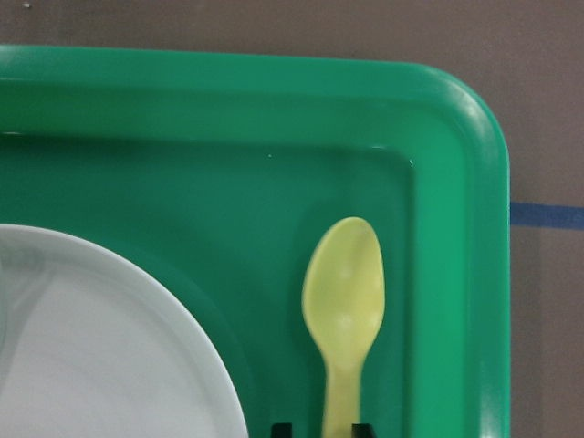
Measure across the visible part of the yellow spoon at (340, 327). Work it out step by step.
Physical span ≈ 2.8 cm
Opposite edges: (307, 327), (379, 327)
Span in the image = 379 − 307 = 72 px
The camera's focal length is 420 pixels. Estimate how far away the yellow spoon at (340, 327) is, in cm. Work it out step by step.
Distance = focal length × physical span / span in the image = 420 × 2.8 / 72 = 16.3 cm
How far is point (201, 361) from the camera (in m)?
0.159
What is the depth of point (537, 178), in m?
0.182
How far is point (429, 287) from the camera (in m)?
0.165
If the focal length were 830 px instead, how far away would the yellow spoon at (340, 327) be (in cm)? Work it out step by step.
Distance = focal length × physical span / span in the image = 830 × 2.8 / 72 = 32.3 cm
